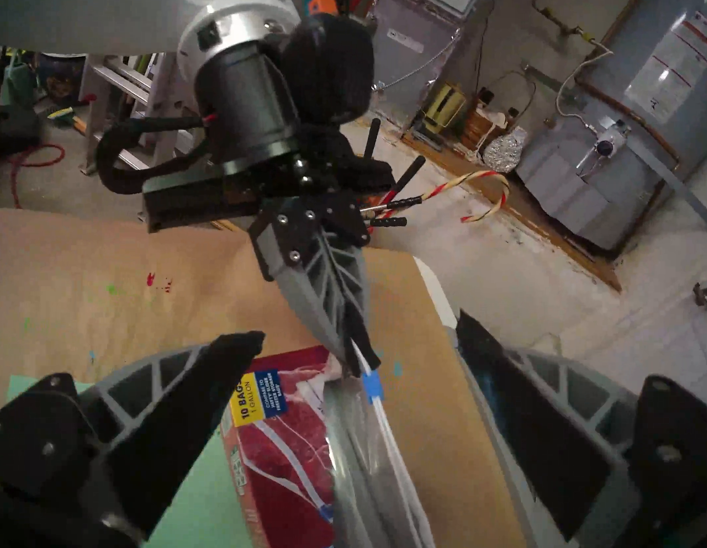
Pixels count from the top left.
- spatial distance the bag at pixel (374,457) to the zipper at pixel (372,384): 1.4 inches.
- closer one (the spot at (561,59), the zipper at pixel (372,384)): The zipper at pixel (372,384).
- 3D distance between the spot at (561,59) and the spot at (94,282): 78.0 inches.
- sensor-to-bag at pixel (374,457) distance: 6.1 inches.
- the spot at (615,140) distance from viewpoint: 38.0 inches.
- range offset the spot at (453,18) behind the spot at (94,282): 29.5 inches.
- line length the spot at (434,13) to the spot at (68,261): 51.3 inches.
